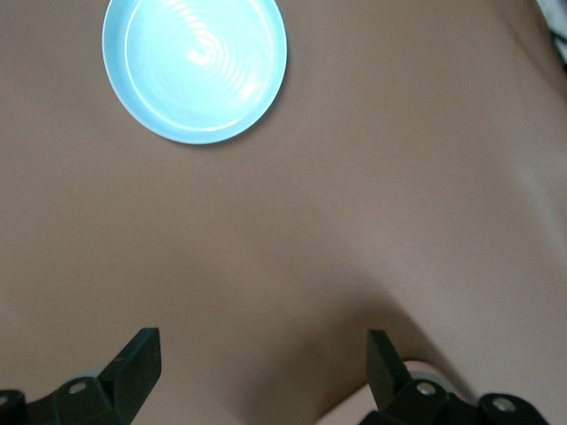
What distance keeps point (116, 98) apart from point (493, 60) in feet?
1.343

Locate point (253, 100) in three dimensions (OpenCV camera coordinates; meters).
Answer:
(-0.032, -0.119, 0.372)

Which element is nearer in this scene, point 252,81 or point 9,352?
point 252,81

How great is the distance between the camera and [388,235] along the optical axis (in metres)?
0.410

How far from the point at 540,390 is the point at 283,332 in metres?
0.347

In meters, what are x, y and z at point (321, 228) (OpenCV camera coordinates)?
(0.044, 0.019, 0.407)

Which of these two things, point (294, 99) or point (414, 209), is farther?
point (414, 209)

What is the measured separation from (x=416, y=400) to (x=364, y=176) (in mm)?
318

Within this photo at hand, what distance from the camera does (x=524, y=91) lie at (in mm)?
385

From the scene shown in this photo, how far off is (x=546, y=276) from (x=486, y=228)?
4.01 inches

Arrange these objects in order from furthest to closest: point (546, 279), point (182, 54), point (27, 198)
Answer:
point (546, 279) > point (27, 198) > point (182, 54)

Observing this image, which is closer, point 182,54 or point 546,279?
point 182,54

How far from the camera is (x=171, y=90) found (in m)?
0.372

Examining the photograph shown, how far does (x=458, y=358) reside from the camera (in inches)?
17.36

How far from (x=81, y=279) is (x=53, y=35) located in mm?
266

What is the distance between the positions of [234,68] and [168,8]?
0.087 m

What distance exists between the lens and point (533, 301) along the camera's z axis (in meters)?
0.429

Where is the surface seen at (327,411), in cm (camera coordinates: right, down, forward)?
(5.7, 25.9, 45.1)

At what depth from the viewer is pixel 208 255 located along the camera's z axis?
16.12 inches

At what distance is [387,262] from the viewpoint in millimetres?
416

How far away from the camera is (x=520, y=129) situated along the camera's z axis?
1.286ft

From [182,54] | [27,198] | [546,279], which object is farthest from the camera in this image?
[546,279]

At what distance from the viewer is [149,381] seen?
0.460ft
